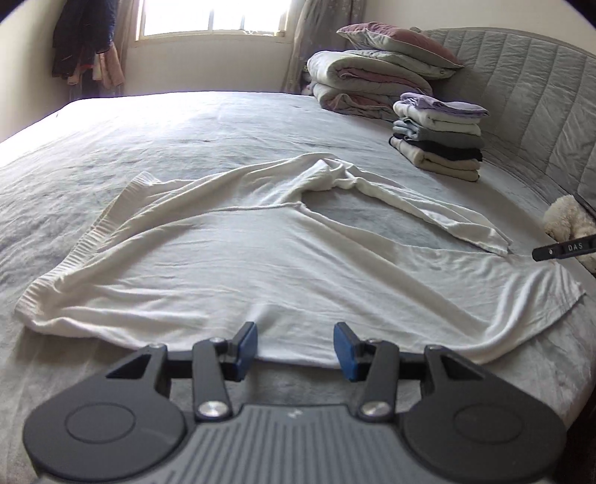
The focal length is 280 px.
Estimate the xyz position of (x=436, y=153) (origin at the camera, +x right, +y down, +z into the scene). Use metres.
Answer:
(0.325, -0.248, 0.540)

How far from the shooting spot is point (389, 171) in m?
0.496

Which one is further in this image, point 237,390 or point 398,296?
point 398,296

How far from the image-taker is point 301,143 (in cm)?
55.4

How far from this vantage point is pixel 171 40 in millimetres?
1739

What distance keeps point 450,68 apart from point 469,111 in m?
0.832

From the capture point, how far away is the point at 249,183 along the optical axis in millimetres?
344

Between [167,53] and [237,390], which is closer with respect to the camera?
[237,390]

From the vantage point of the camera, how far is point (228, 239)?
24.9 centimetres

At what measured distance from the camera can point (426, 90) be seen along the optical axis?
0.991 metres

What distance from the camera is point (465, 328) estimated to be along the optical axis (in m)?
0.200

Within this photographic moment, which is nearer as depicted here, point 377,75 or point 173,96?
point 377,75

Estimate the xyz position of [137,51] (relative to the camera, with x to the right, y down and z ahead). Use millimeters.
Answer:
(-1444, -1935, 1697)

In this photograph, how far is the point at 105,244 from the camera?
21.1 centimetres

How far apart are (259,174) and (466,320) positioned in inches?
11.86

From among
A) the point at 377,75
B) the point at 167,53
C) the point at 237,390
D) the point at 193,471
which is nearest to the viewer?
the point at 193,471

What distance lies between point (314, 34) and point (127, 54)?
5.664ft

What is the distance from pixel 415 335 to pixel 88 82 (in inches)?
113.62

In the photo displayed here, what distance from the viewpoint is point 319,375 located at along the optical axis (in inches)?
6.26

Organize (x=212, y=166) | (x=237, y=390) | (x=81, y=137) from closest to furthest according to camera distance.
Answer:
(x=237, y=390), (x=212, y=166), (x=81, y=137)

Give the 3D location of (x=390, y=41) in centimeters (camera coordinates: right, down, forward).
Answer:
(40.9, -93.1, 84.8)

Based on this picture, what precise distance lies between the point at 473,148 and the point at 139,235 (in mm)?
703

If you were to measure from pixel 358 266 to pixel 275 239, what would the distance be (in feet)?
0.263
